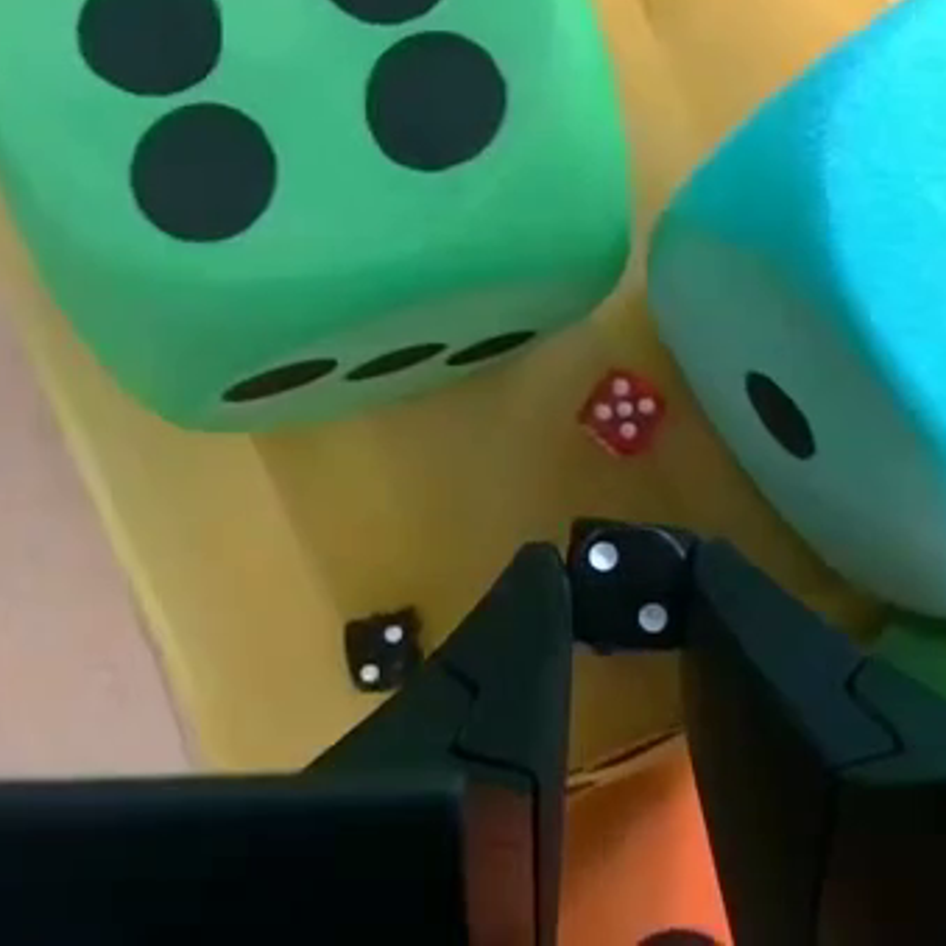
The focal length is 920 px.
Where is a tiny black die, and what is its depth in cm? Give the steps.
Pixel: (386, 651)
Edges: (346, 660), (420, 643)
Apparent size = √((420 - 346)² + (660 - 643)²) = 76 px
True size ≈ 1.5 cm
Distance from the camera = focal length × true size / apparent size = 920 × 1.5 / 76 = 18.2 cm
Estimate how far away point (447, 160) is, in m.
0.109
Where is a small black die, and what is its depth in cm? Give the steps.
Pixel: (626, 590)
Edges: (622, 651), (634, 523)
Apparent size = √((634 - 622)² + (651 - 523)²) = 129 px
True size ≈ 1.4 cm
Distance from the camera = focal length × true size / apparent size = 920 × 1.4 / 129 = 10.0 cm
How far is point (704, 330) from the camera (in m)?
0.150
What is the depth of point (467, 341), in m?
0.149
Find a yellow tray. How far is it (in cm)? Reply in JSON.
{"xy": [475, 486], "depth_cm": 18.8}
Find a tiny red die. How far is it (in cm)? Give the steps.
Pixel: (623, 414)
Edges: (604, 447), (644, 380)
Apparent size = √((644 - 604)² + (447 - 380)²) = 78 px
True size ≈ 1.6 cm
Distance from the camera = focal length × true size / apparent size = 920 × 1.6 / 78 = 18.9 cm
